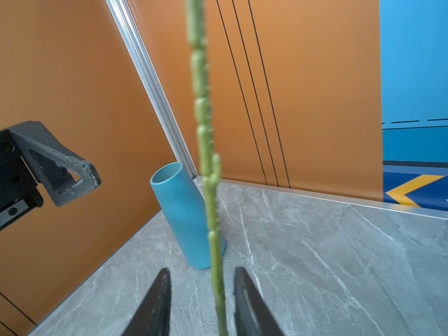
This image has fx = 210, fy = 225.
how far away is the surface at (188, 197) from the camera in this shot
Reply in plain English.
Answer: Somewhere near 38.9cm.
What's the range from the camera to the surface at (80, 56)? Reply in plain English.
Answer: I'd estimate 53.7cm.
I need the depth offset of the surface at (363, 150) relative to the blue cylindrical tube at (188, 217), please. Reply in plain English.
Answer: The gap is 6.0cm.
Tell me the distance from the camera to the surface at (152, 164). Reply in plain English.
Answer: The depth is 74.3cm.
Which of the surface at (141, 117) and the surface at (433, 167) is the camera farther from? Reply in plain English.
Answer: The surface at (141, 117), by depth.
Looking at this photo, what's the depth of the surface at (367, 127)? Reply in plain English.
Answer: Approximately 43.0cm.
